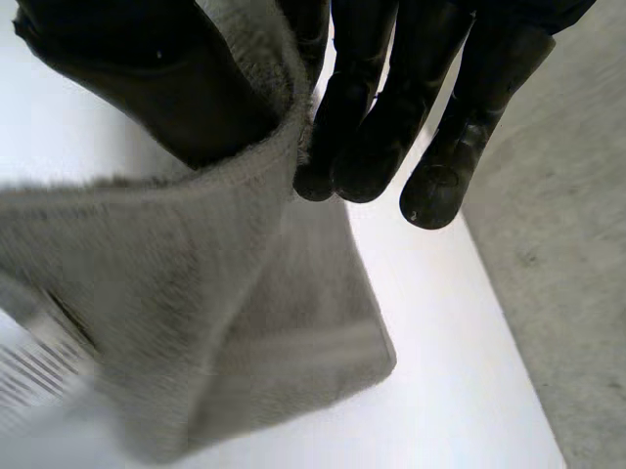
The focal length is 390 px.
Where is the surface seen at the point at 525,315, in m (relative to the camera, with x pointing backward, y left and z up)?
(-0.619, -0.349, -0.136)

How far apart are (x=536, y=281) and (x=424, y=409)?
1.101 feet

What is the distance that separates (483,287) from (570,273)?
0.410 feet

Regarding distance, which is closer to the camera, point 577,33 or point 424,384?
point 424,384

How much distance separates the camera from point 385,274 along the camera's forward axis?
0.46 m

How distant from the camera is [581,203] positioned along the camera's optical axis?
0.57m

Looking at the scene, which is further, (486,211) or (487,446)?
(486,211)

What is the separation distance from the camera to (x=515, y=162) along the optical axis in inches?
25.19

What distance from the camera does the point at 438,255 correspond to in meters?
0.57

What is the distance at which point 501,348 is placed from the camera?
58.7cm

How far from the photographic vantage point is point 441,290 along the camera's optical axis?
53.5 cm

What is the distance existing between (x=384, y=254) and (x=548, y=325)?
32.6cm

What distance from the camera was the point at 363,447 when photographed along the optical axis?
1.070 feet

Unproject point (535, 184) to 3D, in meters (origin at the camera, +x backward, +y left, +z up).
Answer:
(-0.618, -0.365, 0.076)

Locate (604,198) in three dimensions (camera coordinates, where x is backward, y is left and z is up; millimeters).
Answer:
(-552, -427, 47)

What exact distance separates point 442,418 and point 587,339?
0.984 feet

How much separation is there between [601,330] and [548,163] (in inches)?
10.23

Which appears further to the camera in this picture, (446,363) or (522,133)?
(522,133)

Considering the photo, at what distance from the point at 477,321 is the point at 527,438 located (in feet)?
0.55

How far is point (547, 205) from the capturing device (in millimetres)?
603

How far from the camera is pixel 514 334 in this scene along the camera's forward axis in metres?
0.63
